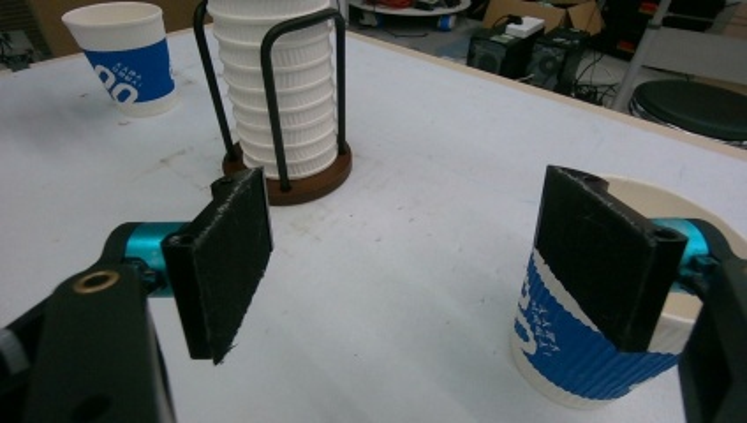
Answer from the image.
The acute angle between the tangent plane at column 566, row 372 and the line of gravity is 6 degrees.
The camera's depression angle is 41 degrees.
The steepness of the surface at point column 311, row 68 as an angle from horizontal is 89 degrees.
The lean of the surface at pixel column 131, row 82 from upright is 5 degrees.
